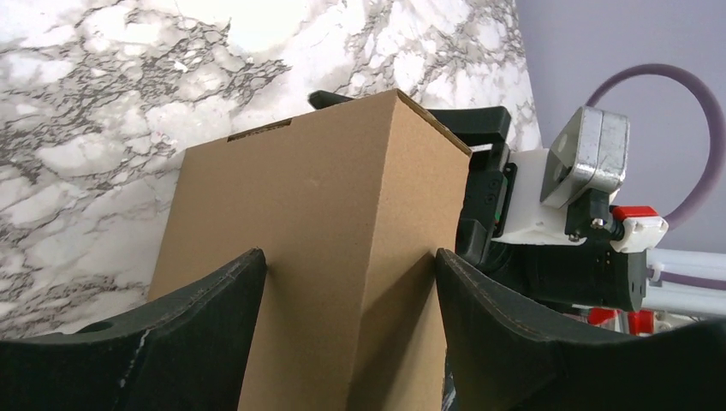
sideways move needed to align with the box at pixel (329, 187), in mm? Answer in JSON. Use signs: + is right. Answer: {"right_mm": -7}
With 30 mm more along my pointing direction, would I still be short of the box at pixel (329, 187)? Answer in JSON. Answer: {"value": false}
